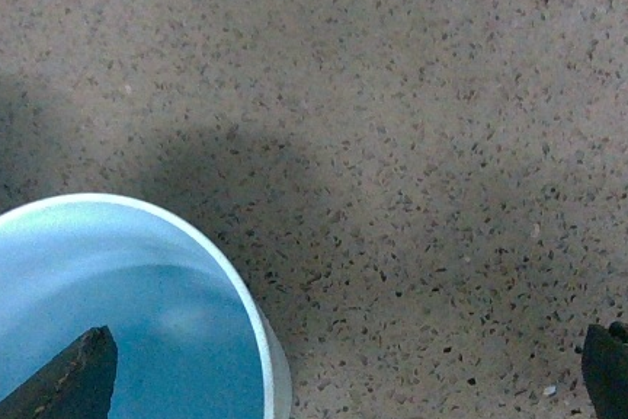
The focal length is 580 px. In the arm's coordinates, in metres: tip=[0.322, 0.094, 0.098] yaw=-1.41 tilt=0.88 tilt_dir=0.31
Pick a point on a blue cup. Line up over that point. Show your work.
Blue cup: at (63, 266)
Spot straight below the gripper: (358, 371)
Error right in the picture ≈ -0.068 m
Error up in the picture ≈ 0.021 m
Picture right, in the arm's axes = (cos(yaw), sin(yaw)) = (cos(-1.41), sin(-1.41)) = (0.160, -0.987)
Picture up, in the arm's axes = (-sin(yaw), cos(yaw)) = (0.987, 0.160)
Move = error right × picture right + error up × picture up = -0.068 × (0.160, -0.987) + 0.021 × (0.987, 0.160) = (0.010, 0.070) m
New position = tip + move = (0.322, 0.094) + (0.010, 0.070) = (0.332, 0.164) m
Distance to move = √(0.010² + 0.070²) = 0.071 m
Lined up before moving (within 0.02 m)? 0.071 ≥ 0.02, so no
